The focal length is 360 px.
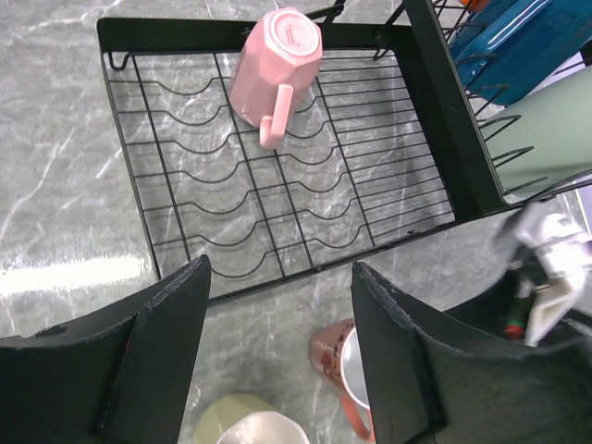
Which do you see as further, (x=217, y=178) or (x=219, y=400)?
(x=217, y=178)

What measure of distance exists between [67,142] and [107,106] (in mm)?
57

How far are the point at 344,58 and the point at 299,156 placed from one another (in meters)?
0.178

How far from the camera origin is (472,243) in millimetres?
543

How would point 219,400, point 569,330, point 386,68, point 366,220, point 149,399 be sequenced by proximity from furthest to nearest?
point 386,68
point 366,220
point 219,400
point 569,330
point 149,399

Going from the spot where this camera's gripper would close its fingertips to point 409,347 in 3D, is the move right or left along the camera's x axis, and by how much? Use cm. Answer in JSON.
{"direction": "right", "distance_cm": 3.1}

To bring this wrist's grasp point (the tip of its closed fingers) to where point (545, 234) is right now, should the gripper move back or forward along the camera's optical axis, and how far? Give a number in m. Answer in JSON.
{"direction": "forward", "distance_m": 0.066}

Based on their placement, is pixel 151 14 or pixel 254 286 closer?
pixel 254 286

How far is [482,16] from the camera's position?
0.261m

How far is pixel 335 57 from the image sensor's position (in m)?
0.507

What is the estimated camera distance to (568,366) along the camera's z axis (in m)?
0.040

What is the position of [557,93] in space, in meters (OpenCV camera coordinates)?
(0.183, -0.091, 0.249)

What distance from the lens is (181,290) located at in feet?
0.361

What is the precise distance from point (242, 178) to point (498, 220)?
419 millimetres

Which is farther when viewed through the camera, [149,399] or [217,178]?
[217,178]

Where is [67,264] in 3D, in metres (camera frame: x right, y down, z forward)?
(-0.217, 0.038, 0.342)

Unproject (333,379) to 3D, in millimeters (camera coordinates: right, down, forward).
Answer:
(36, 144, 334)

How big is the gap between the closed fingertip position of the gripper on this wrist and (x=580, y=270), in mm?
186

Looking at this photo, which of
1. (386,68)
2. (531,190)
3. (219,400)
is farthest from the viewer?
(386,68)

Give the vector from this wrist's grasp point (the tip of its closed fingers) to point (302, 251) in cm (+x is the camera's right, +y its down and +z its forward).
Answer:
(1.6, 1.4, 28.1)

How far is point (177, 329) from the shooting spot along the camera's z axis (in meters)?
0.107

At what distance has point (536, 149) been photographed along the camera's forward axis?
259mm

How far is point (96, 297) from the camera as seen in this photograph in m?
0.345

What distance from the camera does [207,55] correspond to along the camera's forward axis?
0.441 metres

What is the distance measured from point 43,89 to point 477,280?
0.595 meters

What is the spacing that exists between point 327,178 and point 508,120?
0.223 meters

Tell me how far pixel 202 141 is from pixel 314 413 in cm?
32.9
